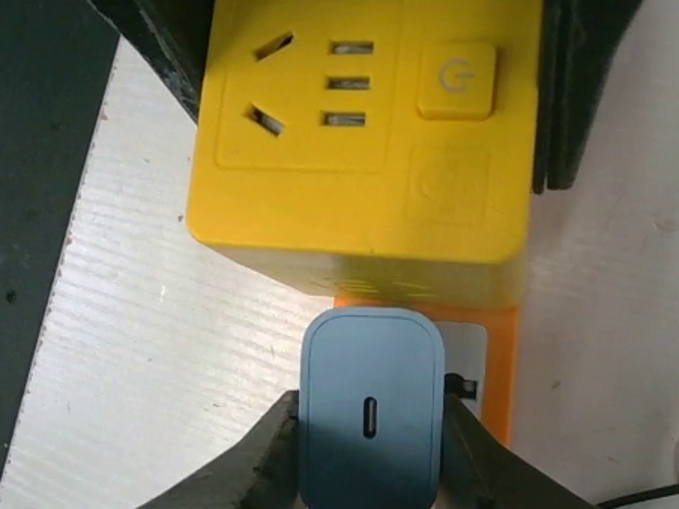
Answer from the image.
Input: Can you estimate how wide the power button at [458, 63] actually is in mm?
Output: 12 millimetres
